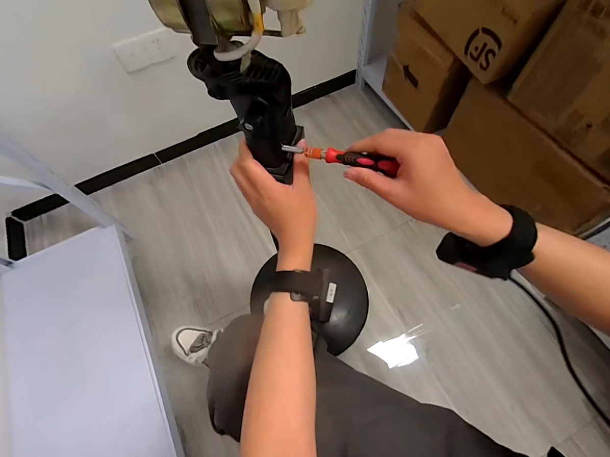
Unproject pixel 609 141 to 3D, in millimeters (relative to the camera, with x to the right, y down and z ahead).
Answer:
(673, -192, 673)

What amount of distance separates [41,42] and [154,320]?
101.5 centimetres

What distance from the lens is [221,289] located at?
112.9 centimetres

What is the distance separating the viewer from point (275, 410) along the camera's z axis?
0.304 metres

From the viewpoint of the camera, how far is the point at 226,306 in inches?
42.96

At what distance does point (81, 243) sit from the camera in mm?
1100

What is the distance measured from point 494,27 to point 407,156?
0.734m

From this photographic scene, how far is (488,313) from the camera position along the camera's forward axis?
3.494ft

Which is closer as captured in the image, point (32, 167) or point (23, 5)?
point (32, 167)

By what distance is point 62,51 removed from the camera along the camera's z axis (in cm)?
106.1

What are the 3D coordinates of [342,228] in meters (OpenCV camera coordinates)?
(0.148, -0.001, 1.202)

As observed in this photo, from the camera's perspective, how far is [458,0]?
2.646ft

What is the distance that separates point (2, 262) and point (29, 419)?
0.558 meters

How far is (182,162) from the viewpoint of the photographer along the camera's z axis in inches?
55.97

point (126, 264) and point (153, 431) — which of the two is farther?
point (126, 264)

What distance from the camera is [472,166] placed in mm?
1015

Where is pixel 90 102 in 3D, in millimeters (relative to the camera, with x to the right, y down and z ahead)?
(-834, -489, 1185)

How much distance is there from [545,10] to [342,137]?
0.858m

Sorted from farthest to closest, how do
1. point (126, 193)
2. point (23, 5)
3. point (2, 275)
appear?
point (126, 193)
point (2, 275)
point (23, 5)

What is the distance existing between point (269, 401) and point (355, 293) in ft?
2.583

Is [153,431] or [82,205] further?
[82,205]

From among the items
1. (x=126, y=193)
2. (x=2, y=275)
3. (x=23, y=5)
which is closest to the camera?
(x=23, y=5)

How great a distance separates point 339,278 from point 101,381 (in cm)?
80.4
